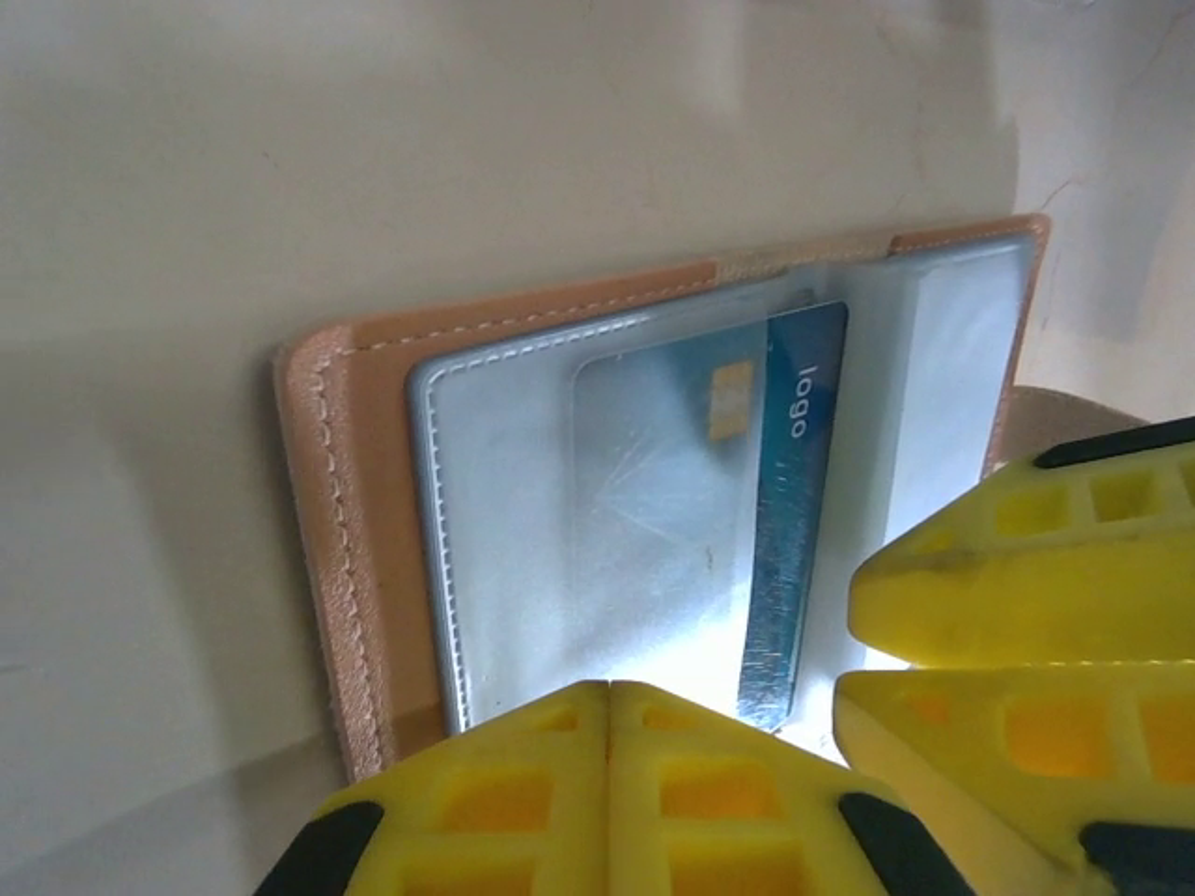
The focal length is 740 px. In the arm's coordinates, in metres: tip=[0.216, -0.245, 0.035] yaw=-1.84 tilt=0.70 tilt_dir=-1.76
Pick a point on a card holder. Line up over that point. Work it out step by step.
Card holder: at (342, 378)
Going straight down, the gripper lands at: (549, 667)
Gap right in the image ≈ -0.021 m
Gap up in the image ≈ 0.046 m
Image right, in the arm's axes = (cos(yaw), sin(yaw)) = (cos(-1.84), sin(-1.84)) = (-0.266, -0.964)
Image up, in the arm's axes = (-sin(yaw), cos(yaw)) = (0.964, -0.266)
Move = gap right × image right + gap up × image up = -0.021 × (-0.266, -0.964) + 0.046 × (0.964, -0.266) = (0.050, 0.008) m
Target = tip + move = (0.216, -0.245) + (0.050, 0.008) = (0.266, -0.237) m
Distance to move = √(0.050² + 0.008²) = 0.051 m
Lined up to begin with (within 0.02 m)? 0.051 ≥ 0.02, so no
